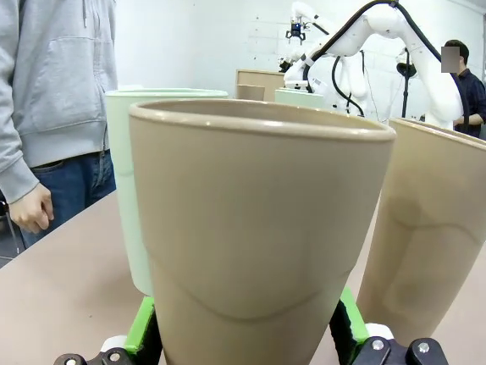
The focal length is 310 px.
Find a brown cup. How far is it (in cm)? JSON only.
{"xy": [256, 236], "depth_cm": 6.3}
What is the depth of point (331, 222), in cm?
6.3
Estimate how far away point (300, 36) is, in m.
1.986
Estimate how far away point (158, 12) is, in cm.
229.9
